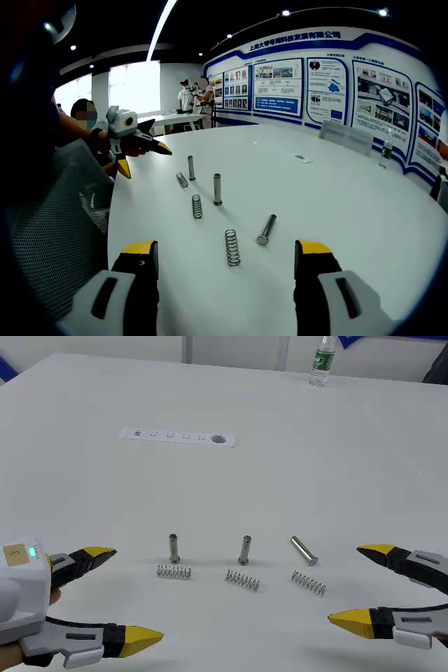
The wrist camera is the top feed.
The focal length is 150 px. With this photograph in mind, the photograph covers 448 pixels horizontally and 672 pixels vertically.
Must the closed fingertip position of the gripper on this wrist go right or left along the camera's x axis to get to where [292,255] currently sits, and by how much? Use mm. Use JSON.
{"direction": "right", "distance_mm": 84}

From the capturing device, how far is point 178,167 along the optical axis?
16.05 inches

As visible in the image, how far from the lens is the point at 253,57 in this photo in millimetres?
2318

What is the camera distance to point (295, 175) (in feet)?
1.213

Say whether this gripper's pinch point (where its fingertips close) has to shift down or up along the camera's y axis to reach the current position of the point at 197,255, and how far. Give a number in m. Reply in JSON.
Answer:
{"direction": "down", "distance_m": 0.044}

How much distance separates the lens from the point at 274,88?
221.7cm

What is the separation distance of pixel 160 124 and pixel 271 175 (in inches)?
82.60

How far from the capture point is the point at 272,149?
0.573 m

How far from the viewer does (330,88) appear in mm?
1409

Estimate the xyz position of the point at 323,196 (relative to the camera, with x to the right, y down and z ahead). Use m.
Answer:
(0.216, 0.052, 0.278)

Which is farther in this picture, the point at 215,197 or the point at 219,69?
the point at 219,69

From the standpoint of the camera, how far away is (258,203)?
0.872ft

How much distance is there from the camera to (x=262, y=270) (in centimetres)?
14.5

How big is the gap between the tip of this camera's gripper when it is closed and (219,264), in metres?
0.059

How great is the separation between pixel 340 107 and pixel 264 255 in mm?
2143

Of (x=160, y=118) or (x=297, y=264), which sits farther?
(x=160, y=118)

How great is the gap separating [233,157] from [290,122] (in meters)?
2.177

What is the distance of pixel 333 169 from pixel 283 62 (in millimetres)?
2419

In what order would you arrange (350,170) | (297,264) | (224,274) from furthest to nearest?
(350,170), (224,274), (297,264)

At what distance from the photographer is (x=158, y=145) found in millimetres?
336

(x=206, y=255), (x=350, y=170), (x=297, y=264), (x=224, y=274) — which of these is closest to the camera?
(x=297, y=264)

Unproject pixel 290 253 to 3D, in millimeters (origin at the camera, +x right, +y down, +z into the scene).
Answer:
(85, 108, 163)

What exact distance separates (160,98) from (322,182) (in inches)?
183.31

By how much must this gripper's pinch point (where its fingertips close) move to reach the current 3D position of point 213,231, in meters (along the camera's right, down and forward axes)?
(-0.024, 0.024, 0.080)

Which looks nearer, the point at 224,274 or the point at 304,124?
the point at 224,274

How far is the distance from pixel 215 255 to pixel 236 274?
3.8cm

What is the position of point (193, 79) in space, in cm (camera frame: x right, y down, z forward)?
(-107.8, -305.5, 404.3)
